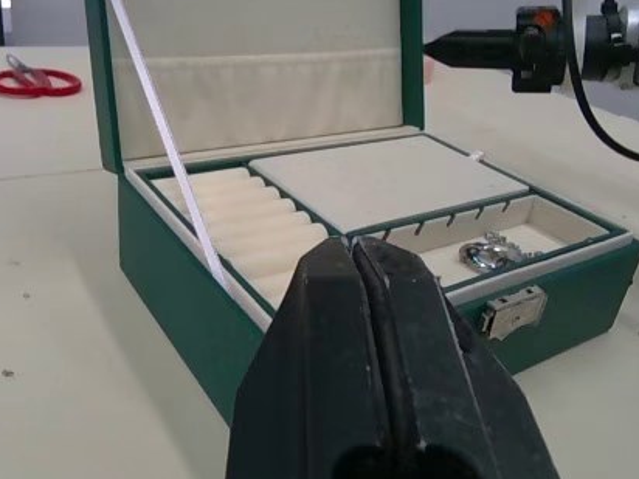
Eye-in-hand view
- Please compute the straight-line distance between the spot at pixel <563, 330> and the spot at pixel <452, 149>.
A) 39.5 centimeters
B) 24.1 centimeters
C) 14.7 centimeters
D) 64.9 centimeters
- C
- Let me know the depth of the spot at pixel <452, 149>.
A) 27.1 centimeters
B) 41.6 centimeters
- B
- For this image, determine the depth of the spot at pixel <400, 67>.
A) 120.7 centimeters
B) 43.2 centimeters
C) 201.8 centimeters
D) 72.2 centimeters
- B
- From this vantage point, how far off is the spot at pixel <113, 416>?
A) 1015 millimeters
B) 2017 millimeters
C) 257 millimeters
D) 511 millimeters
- C
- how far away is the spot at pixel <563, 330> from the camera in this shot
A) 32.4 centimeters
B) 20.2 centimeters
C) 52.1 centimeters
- A
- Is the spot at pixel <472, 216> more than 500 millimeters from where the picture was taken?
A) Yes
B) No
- B
